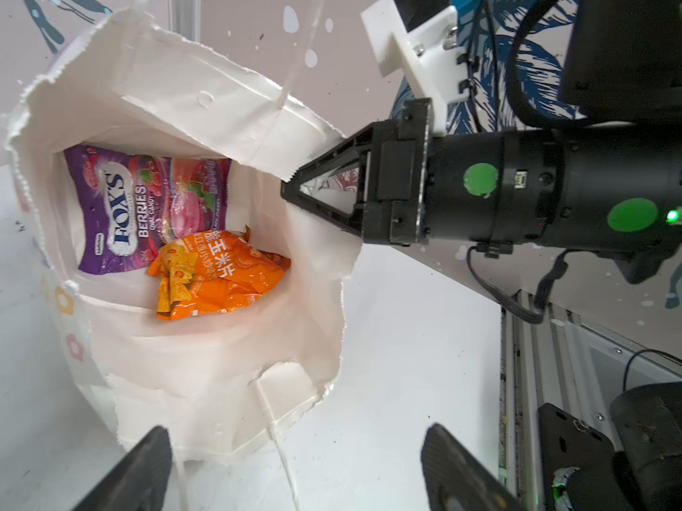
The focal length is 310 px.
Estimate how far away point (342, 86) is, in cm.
50.1
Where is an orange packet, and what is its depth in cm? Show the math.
Location: (228, 278)
Opposite edges: (210, 230), (229, 312)
Apparent size = sqrt((229 - 210)^2 + (312 - 230)^2) = 84 px
True size: about 8.7 cm
Depth = focal length * true size / apparent size = 310 * 8.7 / 84 = 32.1 cm
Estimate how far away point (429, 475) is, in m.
0.091
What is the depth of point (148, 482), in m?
0.081
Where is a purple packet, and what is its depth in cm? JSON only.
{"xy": [121, 206], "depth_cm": 29.1}
